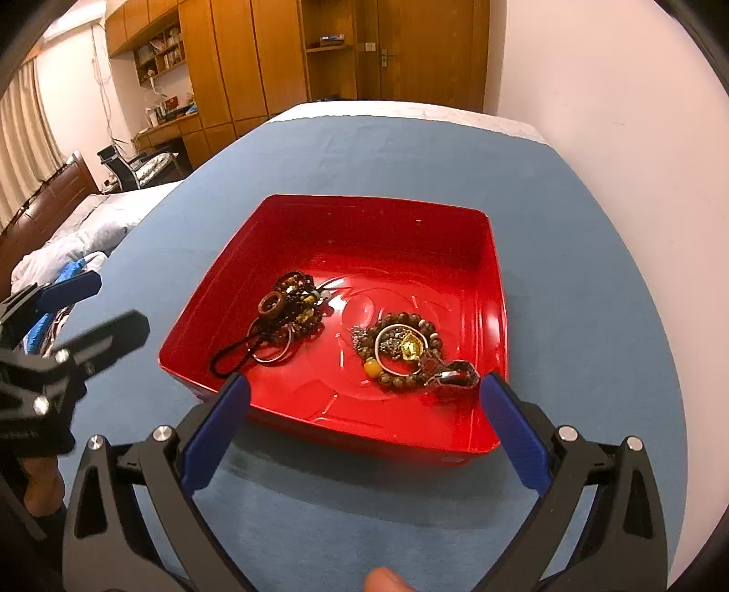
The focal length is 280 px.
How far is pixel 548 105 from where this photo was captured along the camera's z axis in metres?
0.704

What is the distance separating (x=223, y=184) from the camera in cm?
48.2

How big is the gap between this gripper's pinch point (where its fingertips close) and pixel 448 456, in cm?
7.8

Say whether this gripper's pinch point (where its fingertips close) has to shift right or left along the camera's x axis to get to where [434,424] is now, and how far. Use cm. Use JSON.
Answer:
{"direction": "right", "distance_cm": 5.2}

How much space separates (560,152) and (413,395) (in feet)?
3.177

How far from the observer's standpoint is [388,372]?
22.4 centimetres

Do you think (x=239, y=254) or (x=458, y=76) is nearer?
(x=239, y=254)

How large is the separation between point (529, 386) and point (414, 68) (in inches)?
100.41

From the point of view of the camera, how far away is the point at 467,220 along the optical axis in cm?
27.2

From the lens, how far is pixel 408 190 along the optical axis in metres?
0.414

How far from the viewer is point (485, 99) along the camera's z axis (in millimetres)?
1786

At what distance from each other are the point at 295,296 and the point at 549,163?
0.701 meters

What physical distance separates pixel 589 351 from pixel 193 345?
38.9cm

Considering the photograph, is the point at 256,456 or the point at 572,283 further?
the point at 572,283

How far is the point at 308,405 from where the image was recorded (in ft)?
0.696

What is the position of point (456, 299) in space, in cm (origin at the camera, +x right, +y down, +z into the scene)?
(9.1, 0.2, 27.6)

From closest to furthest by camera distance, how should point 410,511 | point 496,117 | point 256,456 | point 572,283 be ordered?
1. point 410,511
2. point 256,456
3. point 572,283
4. point 496,117

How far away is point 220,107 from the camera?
1.706m

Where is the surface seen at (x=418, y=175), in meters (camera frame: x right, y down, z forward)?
(0.090, -0.213, 0.449)

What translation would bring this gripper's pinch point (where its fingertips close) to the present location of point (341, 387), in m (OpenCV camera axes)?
(-0.021, 0.037, 0.092)

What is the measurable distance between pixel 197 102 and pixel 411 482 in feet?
9.172

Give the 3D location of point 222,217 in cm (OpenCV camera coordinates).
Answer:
(-23.3, -12.9, 39.7)

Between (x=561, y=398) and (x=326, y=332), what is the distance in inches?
9.17

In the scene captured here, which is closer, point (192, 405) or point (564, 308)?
point (192, 405)

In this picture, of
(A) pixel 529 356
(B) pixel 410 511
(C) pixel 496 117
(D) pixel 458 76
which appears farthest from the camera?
(D) pixel 458 76

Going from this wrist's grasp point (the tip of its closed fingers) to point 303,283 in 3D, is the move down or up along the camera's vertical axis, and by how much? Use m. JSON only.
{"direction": "up", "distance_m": 0.051}

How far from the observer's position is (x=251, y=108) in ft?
5.624
